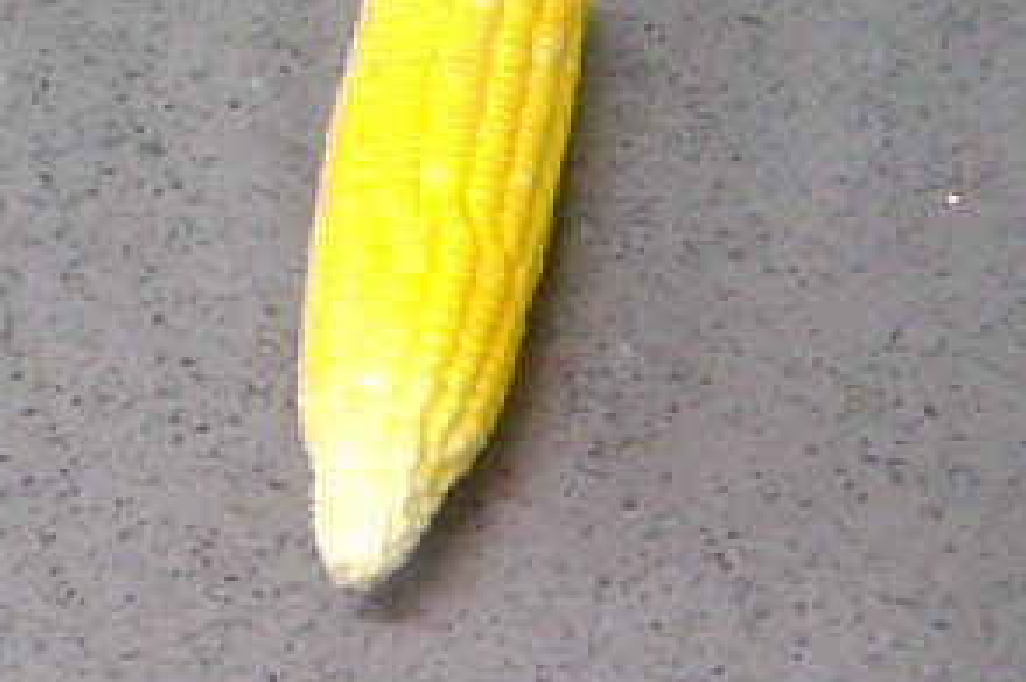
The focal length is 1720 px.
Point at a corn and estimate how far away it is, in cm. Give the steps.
Location: (446, 141)
Edges: (316, 210), (539, 255)
Size in the image = √((539 - 316)² + (255 - 210)²) = 227 px
True size ≈ 4.5 cm
Depth = focal length · true size / size in the image = 1720 · 4.5 / 227 = 34.1 cm
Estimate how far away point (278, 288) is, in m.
0.381
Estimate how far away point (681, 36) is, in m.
0.430
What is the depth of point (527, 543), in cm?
33.7
